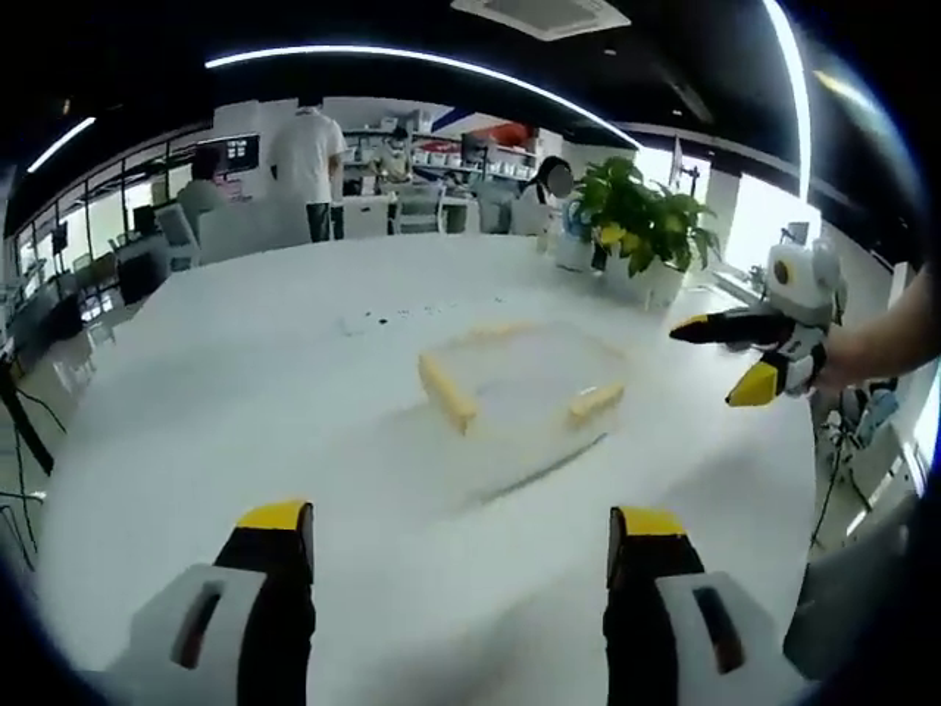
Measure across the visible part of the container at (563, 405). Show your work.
Physical size ~ 12.3 cm
Edge pixels: (508, 326), (555, 464)
Size in the image = sqrt((555 - 508)**2 + (464 - 326)**2) = 146 px
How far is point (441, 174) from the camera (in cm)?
518.9
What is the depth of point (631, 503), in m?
0.208
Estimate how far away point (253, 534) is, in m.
0.067
